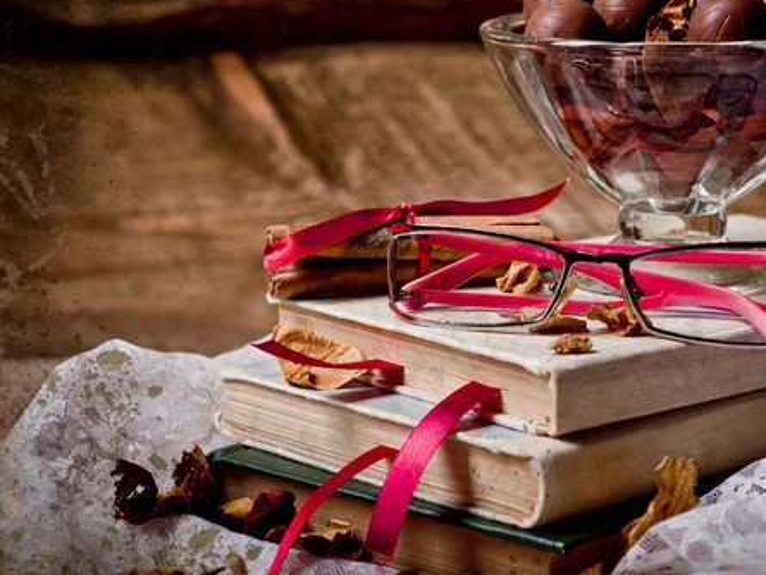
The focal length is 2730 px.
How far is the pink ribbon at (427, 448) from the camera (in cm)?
75.1
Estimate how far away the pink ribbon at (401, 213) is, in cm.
82.3
